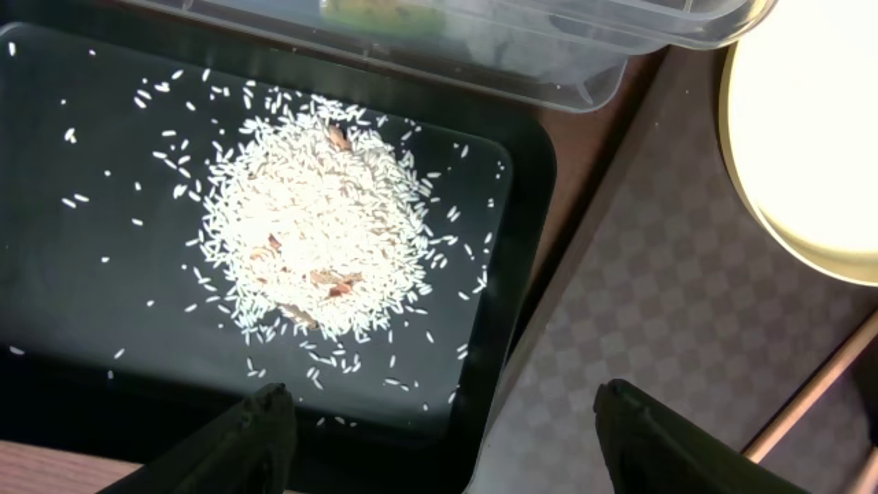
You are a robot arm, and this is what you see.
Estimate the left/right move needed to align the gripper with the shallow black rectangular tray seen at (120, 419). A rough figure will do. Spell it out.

Left one hundred sixty millimetres

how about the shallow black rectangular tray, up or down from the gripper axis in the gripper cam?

Down

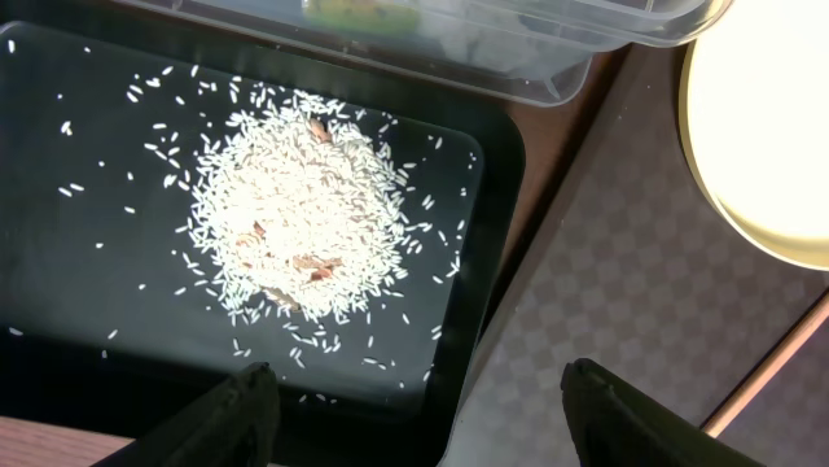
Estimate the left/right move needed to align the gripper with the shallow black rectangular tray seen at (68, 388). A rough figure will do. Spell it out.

Left one hundred eighty millimetres

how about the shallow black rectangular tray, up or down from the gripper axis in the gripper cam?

Down

